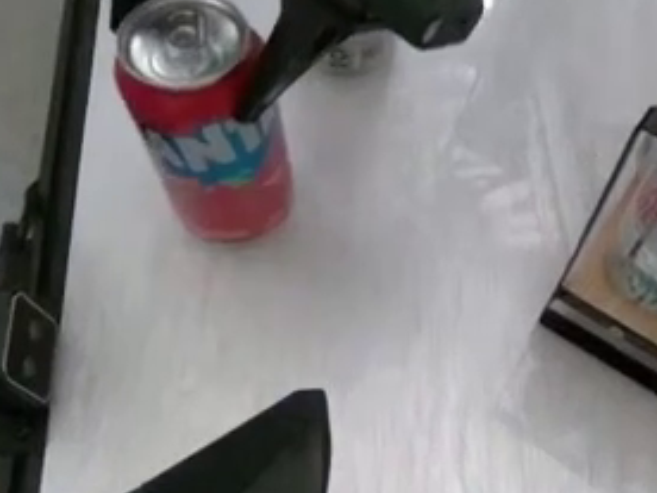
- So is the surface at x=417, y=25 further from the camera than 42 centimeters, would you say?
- No
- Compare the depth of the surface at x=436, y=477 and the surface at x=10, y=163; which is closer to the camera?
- The surface at x=436, y=477
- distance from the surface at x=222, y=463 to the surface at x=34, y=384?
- 32.6 centimeters
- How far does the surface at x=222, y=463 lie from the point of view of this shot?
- 8.3 centimeters
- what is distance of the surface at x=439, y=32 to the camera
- 27.7 centimeters
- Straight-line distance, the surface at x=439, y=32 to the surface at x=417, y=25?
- 0.8 centimeters
